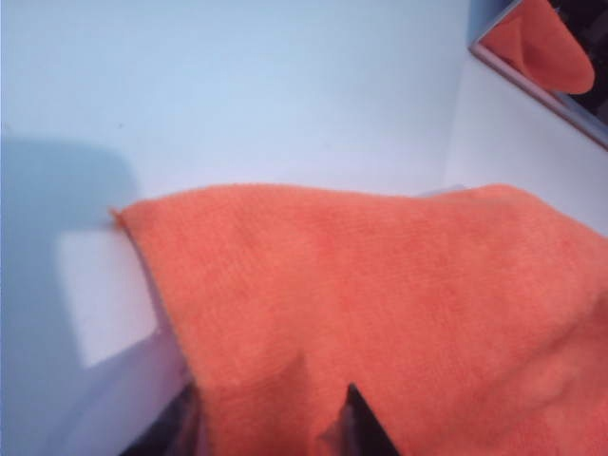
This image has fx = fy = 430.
How much reach is still needed along the approach axis to get level with the cloth @ (x=530, y=38)?
172 mm
The cloth @ (x=530, y=38) - right of the hand or not? Reply YES or NO.
YES
Going by the picture from the wrist, should the gripper shift up or shift down to point at the cloth @ (x=530, y=38)?
up
